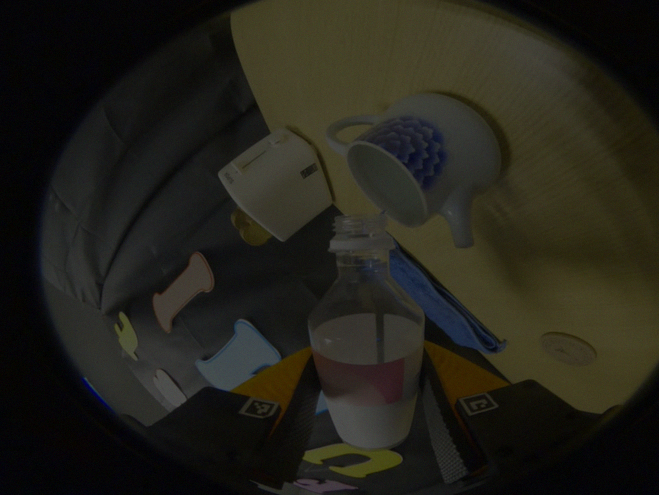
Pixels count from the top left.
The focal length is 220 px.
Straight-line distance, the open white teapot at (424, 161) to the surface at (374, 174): 5.3 centimetres.
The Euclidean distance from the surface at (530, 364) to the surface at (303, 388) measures 50.9 centimetres.
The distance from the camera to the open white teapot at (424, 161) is 8.9 centimetres.
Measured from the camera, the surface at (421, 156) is 8.9 centimetres away.
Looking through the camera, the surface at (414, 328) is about 9.6 centimetres away.
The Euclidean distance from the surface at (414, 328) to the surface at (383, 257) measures 4.3 centimetres.
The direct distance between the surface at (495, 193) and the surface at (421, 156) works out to 9.5 centimetres.
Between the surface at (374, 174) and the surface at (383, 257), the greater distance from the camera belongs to the surface at (374, 174).
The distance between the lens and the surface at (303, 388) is 8.9 centimetres.
